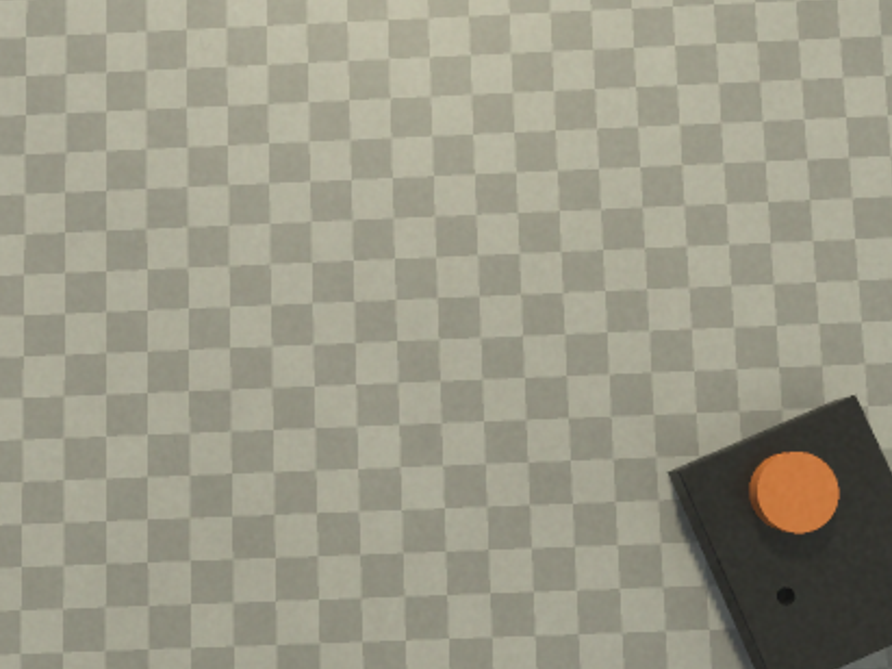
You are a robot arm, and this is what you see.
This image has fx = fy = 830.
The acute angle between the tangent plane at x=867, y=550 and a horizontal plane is 0°.
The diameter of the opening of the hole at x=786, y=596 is 5mm.
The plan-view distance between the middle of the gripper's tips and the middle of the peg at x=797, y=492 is 86mm.
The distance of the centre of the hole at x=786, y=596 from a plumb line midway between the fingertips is 72mm.
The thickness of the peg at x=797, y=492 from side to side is 20mm.
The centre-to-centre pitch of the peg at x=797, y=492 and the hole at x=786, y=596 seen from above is 27mm.
